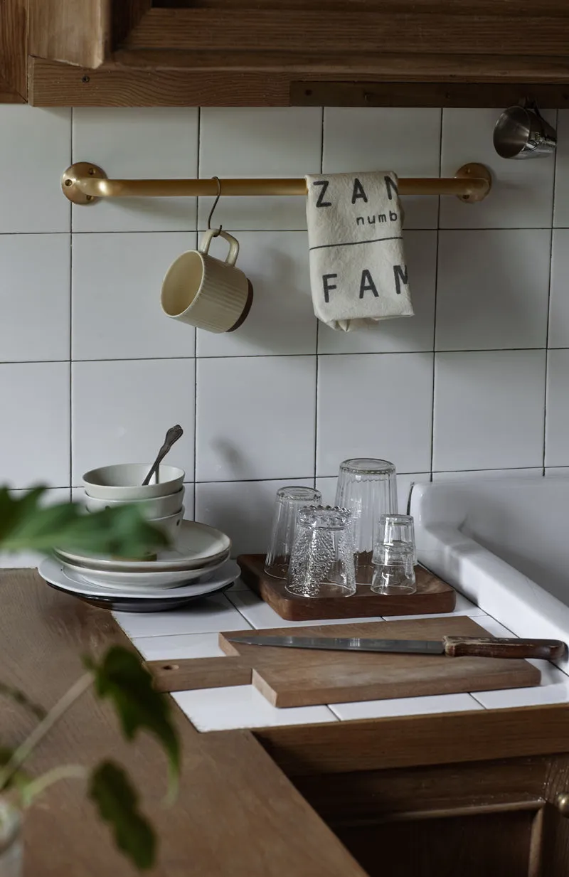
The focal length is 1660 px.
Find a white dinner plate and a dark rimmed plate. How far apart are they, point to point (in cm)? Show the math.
White dinner plate: at (145, 593), depth ~ 191.1 cm
Dark rimmed plate: at (140, 604), depth ~ 191.9 cm
Difference across the image ~ 1.5 cm
Depth difference = 191.9 - 191.1 = 0.8 cm
Straight-line distance = sqrt(difference across the image**2 + depth difference**2) = sqrt(1.5**2 + 0.8**2) = 1.7 cm
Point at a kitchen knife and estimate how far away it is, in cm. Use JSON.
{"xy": [415, 644], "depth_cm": 182.7}
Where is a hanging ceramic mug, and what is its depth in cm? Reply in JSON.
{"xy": [208, 288], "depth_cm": 198.5}
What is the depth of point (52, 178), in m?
2.02
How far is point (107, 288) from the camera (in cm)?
205.9
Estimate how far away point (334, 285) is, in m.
2.01
